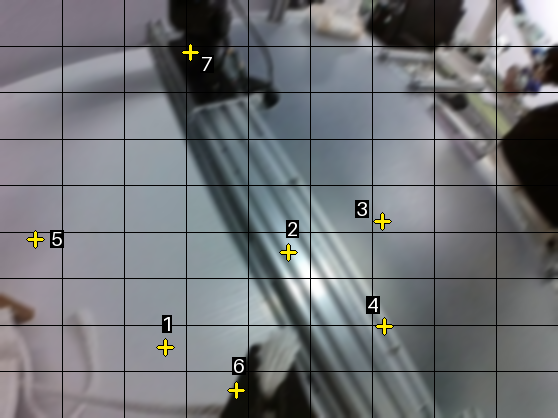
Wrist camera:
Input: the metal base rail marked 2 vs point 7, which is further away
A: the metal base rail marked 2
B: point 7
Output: B: point 7
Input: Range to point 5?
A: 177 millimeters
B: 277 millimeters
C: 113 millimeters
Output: B: 277 millimeters
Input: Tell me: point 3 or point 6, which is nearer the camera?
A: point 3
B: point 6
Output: B: point 6
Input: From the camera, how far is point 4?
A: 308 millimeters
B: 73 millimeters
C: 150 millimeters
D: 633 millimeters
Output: A: 308 millimeters
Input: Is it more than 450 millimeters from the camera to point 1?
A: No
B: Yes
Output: A: No
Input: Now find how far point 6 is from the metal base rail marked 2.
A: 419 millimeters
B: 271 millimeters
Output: B: 271 millimeters
